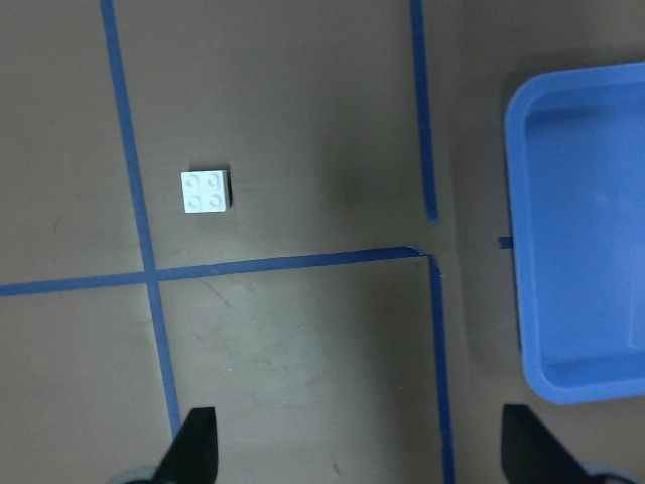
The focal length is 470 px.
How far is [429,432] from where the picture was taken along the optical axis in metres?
0.41

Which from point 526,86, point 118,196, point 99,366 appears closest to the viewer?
point 526,86

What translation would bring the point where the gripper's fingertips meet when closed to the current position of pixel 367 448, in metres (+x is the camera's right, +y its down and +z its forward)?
(0.024, 0.123, 0.248)

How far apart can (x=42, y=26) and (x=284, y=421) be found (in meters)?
0.37

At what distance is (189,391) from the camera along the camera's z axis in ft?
1.31

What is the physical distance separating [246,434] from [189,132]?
0.26 meters

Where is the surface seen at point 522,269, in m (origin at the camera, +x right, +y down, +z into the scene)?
(0.151, 0.022, 0.360)

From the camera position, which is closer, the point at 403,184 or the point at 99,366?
the point at 403,184

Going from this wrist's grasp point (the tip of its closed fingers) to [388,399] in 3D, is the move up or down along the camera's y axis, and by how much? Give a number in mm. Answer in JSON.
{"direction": "down", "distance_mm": 78}

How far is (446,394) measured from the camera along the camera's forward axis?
40.1 cm

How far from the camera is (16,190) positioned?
0.37 metres

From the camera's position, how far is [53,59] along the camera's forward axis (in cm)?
35.2

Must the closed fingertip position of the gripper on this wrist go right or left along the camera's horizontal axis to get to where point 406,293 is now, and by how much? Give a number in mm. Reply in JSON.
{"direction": "right", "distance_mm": 54}

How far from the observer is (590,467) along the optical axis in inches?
16.27

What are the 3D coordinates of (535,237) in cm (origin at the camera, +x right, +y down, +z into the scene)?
(16.7, -0.3, 37.3)

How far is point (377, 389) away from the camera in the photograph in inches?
15.72

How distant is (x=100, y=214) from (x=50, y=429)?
0.20m

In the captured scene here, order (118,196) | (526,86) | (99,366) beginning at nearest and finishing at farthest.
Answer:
1. (526,86)
2. (118,196)
3. (99,366)

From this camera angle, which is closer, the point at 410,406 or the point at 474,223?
the point at 474,223

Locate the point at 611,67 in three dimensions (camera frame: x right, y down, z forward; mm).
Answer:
(207, -127, 337)

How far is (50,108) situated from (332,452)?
0.36 m

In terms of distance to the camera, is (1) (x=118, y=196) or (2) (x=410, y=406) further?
(2) (x=410, y=406)

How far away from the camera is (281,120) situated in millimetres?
360

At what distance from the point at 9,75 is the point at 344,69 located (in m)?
0.26

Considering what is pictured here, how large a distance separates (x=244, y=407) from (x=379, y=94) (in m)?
0.28

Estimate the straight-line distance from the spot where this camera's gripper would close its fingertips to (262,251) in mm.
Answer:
232

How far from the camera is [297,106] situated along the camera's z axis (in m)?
0.36
